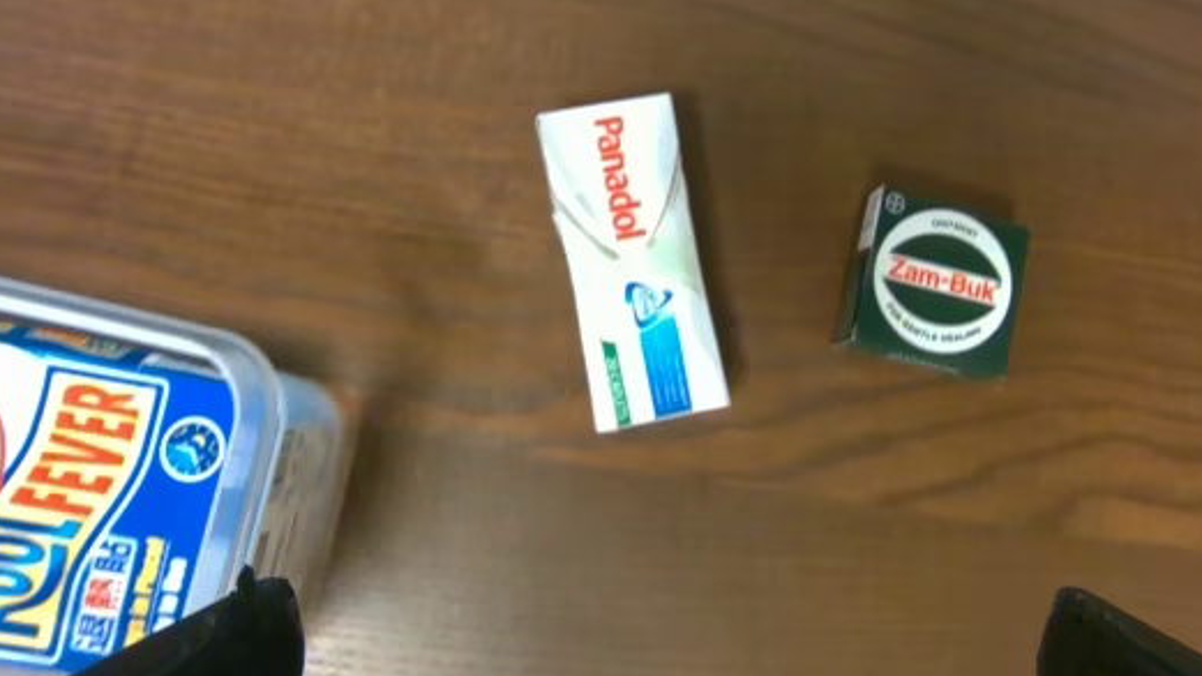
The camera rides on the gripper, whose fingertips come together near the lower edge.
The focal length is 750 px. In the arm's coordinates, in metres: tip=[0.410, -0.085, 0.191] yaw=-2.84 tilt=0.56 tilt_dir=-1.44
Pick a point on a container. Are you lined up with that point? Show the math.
Container: pixel (139, 453)
Spot straight below the gripper: (615, 523)
Error right in the image ≈ -0.149 m
Error up in the image ≈ 0.025 m
Image right, in the arm's axes = (cos(yaw), sin(yaw)) = (cos(-2.84), sin(-2.84)) = (-0.955, -0.297)
Image up, in the arm's axes = (-sin(yaw), cos(yaw)) = (0.297, -0.955)
Move = error right * image right + error up * image up = -0.149 * (-0.955, -0.297) + 0.025 * (0.297, -0.955) = (0.150, 0.020) m
Goal = tip + move = (0.410, -0.085) + (0.150, 0.020) = (0.560, -0.065) m
Length of the move = sqrt(0.150^2 + 0.020^2) = 0.151 m
Lined up (within 0.02 m)? 0.151 >= 0.02, so no
